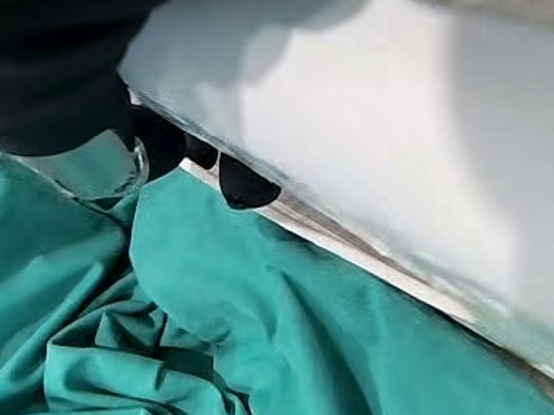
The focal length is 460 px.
The z-distance from the camera to the surface at 154,414 is 16 cm.
From the lens, the surface at 120,174 is about 9 cm away.
A string stretched from the surface at 312,205 to the surface at 29,231 would measure 13 cm.
Measured in 3D, the distance from the surface at 154,414 to the surface at 0,183 is 9 cm.
From the viewpoint of this photo, the surface at 312,205 is 8 cm away.
The camera depth at the surface at 522,303 is 5 cm.
